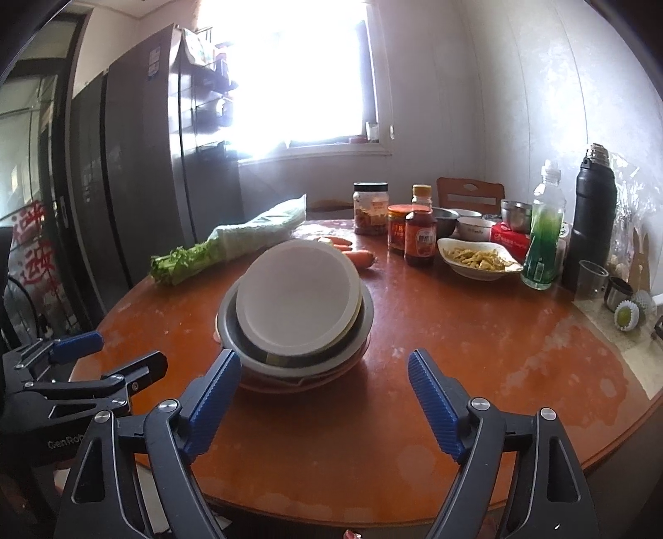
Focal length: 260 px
Suppose the white bowl at (298, 296) doesn't move. Would the sauce bottle at (419, 221) have to travel farther from the camera or closer to the camera to reach it?
=> Closer
one word, left or right: which side of the white bowl at (298, 296) is the sauce bottle at (419, 221) on in the picture?
=> Right
is the white bowl at (298, 296) too wide for a gripper opening of 7 centimeters? True or false?
=> True
Looking at the green bottle at (537, 274), would the white bowl at (298, 296) have to come closer to the camera or go farther from it to end up there?
=> Farther
Horizontally in the photo, is the path from the green bottle at (537, 274) to the sauce bottle at (419, 221) to the right or to the left?
=> Left
